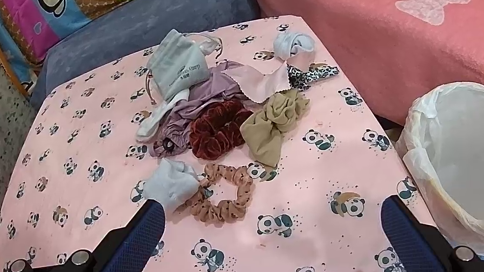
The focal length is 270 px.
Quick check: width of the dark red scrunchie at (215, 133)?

Roughly 2.3 inches

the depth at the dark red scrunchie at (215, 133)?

Roughly 12.2 inches

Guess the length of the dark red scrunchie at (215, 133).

Roughly 3.3 inches

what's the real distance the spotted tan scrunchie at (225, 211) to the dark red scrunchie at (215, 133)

Roughly 3.9 inches

